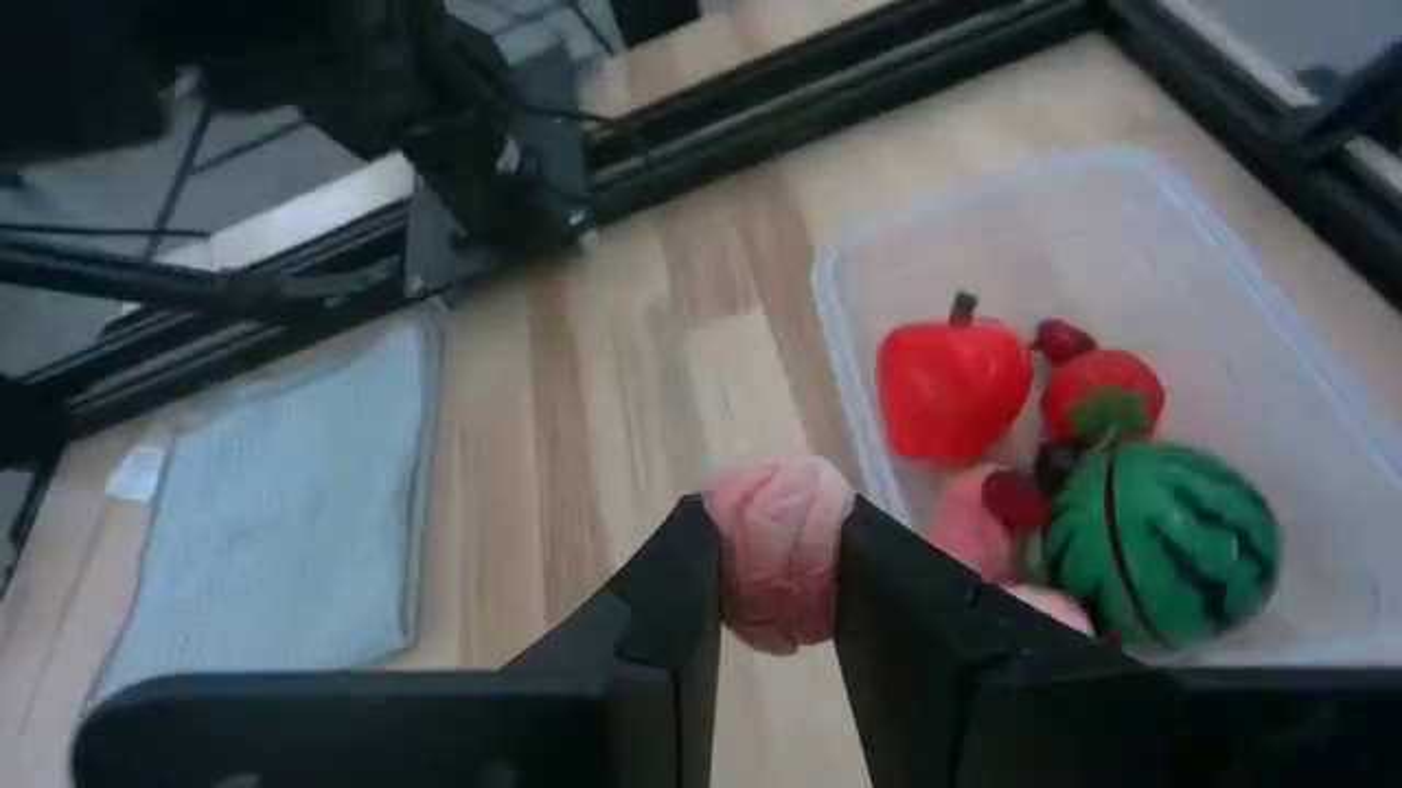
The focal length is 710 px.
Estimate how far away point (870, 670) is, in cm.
9.2
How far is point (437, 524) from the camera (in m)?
0.351
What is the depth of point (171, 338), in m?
0.486
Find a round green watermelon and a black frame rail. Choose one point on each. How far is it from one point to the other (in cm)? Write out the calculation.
Round green watermelon: pixel (1162, 543), depth ≈ 19.5 cm
Black frame rail: pixel (673, 156), depth ≈ 42.0 cm
Gap across the image ≈ 23.4 cm
Depth gap = 42.0 - 19.5 = 22.5 cm
Distance = √(gap across the image² + depth gap²) = √(23.4² + 22.5²) = 32.5 cm
